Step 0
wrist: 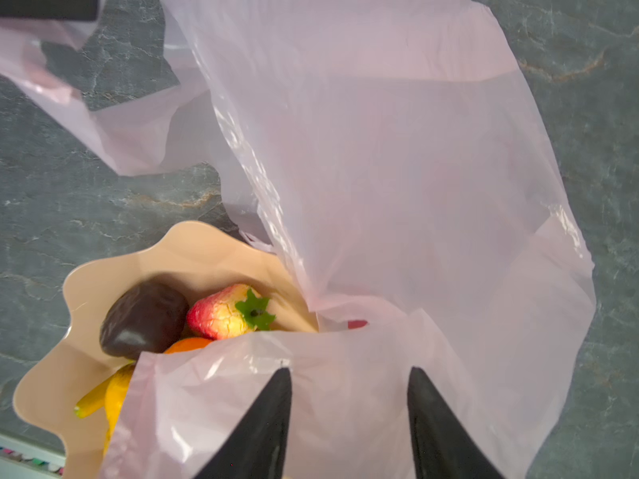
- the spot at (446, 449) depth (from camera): 6.0 cm.
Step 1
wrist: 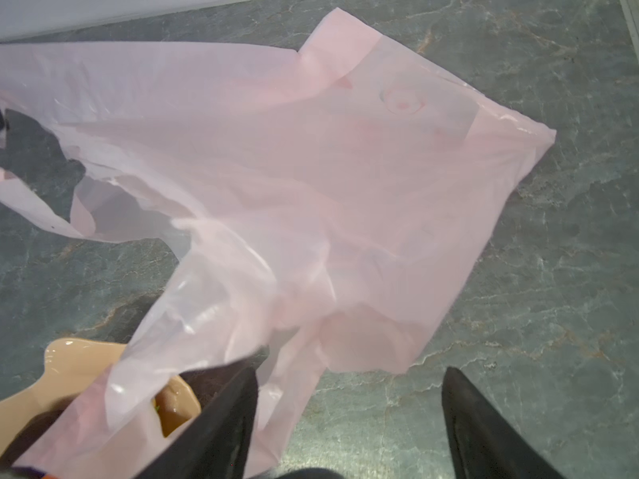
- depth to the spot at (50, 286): 37.2 cm.
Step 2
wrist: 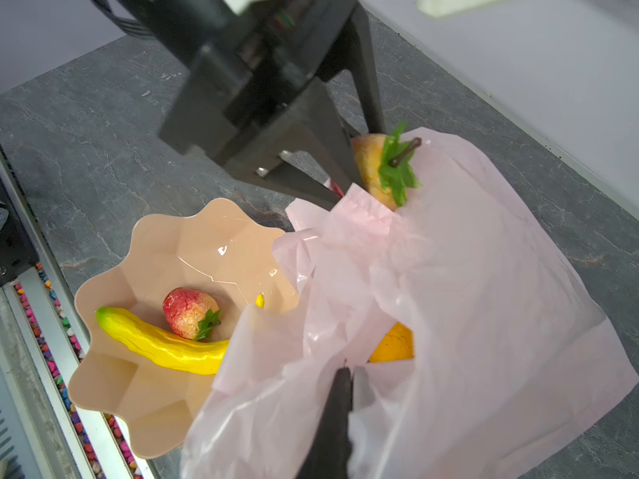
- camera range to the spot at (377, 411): 7.1 cm.
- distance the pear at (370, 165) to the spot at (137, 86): 59.6 cm.
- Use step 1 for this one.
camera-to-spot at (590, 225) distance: 23.4 cm.
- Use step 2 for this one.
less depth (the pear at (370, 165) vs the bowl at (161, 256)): The pear.
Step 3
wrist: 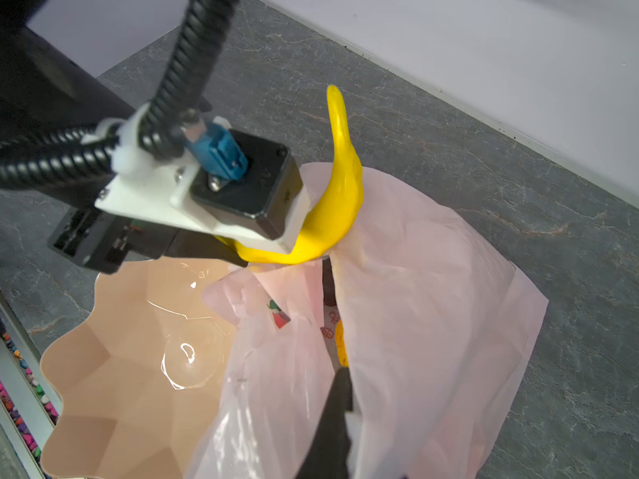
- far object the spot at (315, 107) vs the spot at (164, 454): The spot at (315, 107).
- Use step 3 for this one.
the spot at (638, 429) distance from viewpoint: 27.8 cm.
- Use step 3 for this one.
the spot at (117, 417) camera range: 33.3 cm.
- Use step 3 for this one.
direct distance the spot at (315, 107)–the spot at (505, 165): 35.2 cm.
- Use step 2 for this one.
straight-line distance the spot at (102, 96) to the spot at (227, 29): 59.8 cm.
